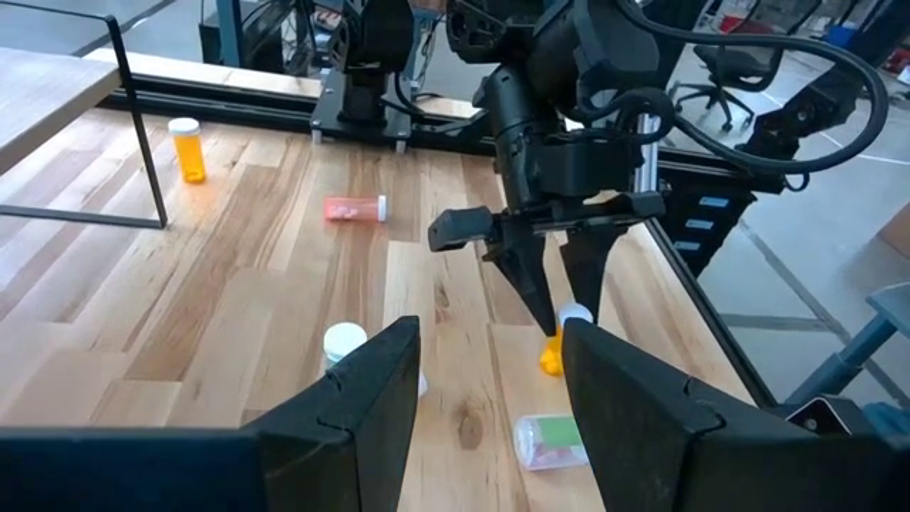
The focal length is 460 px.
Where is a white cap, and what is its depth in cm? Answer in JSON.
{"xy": [346, 334], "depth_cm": 29.3}
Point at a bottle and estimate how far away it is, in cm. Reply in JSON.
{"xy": [185, 130], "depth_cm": 44.8}
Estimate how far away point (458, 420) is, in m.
0.331
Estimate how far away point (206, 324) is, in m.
0.353
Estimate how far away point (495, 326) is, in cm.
40.5
